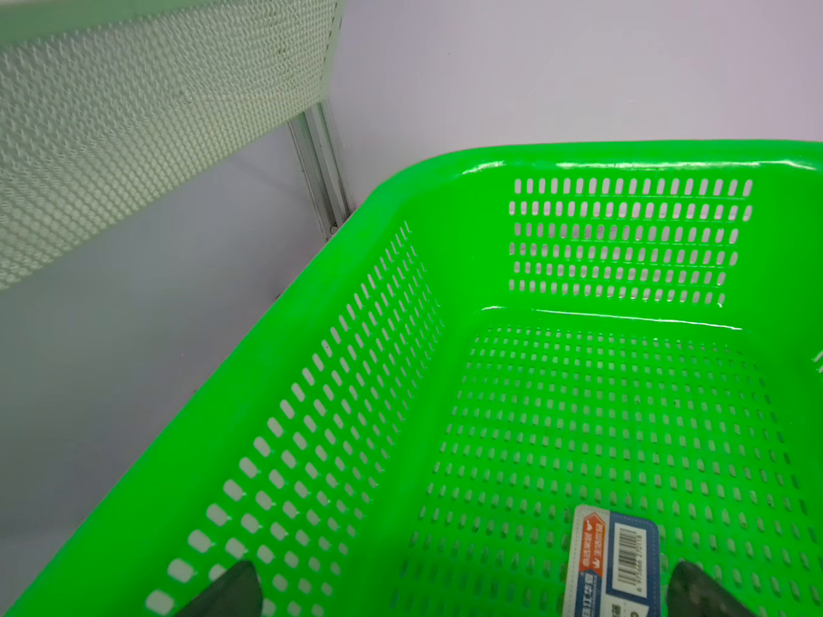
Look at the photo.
### If this image were projected onto a see-through screen, is the bright green perforated tray at (724,339) on the left or right for viewers behind the screen?
Left.

### Suppose a sheet of paper hides the photo's left half. Would most of the bright green perforated tray at (724,339) be hidden?
No.

